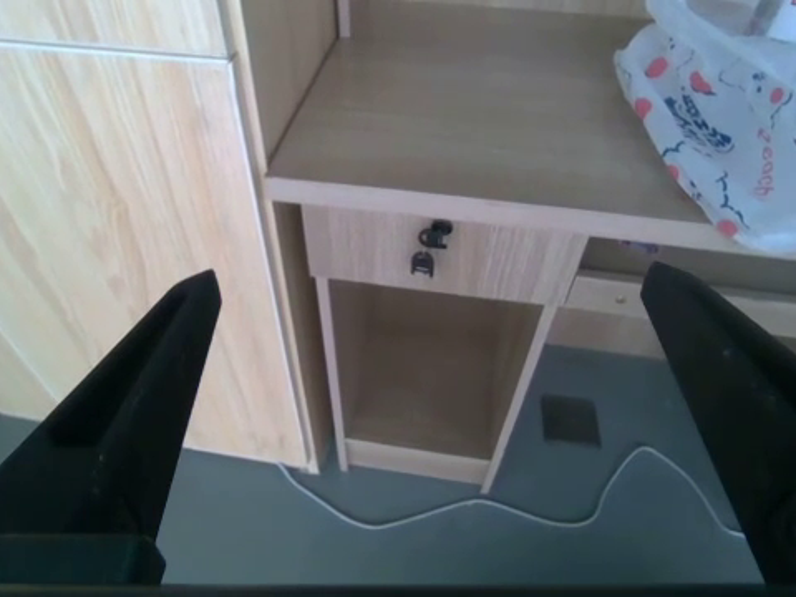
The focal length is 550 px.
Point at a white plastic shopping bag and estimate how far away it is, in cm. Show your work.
Pixel: (773, 116)
Endpoints: (762, 38), (762, 249)
Span in pixels = 249 - 38 = 211 px
Physical span ≈ 17.0 cm
Depth = focal length * physical span / span in pixels = 550 * 17.0 / 211 = 44.3 cm
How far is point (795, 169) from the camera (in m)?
0.425
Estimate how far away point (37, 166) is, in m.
0.569
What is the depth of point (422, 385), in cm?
105.9
